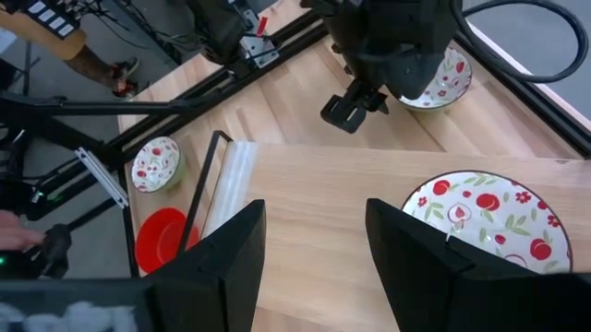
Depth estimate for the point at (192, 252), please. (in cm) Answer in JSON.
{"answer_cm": 6.7}

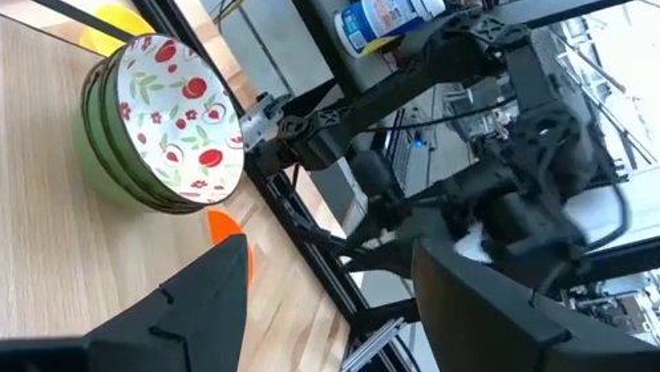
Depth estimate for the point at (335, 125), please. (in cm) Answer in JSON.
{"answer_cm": 65.7}

